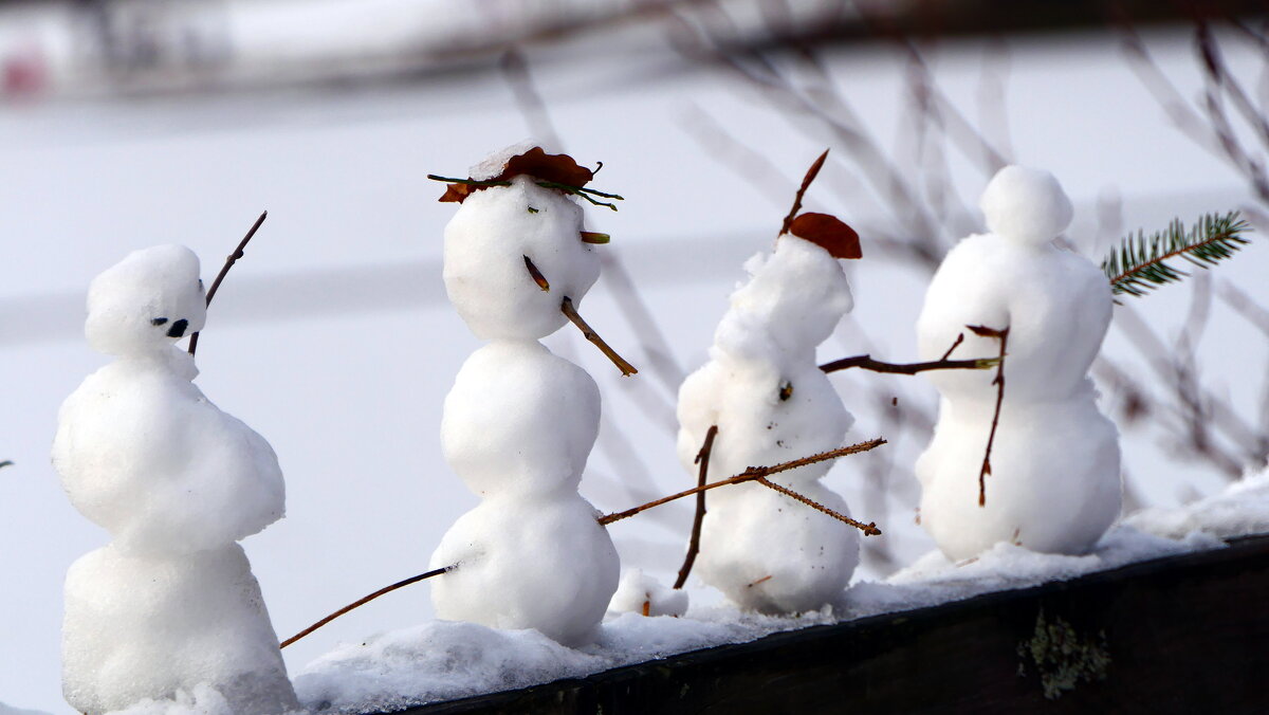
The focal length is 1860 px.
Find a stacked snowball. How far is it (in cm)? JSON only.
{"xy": [522, 424], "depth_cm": 77.4}
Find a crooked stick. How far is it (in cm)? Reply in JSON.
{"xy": [747, 478], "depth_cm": 78.2}
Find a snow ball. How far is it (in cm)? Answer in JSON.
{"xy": [164, 461], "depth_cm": 67.3}
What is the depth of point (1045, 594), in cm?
88.7
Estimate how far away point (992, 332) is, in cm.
91.3
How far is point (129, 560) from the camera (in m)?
0.68
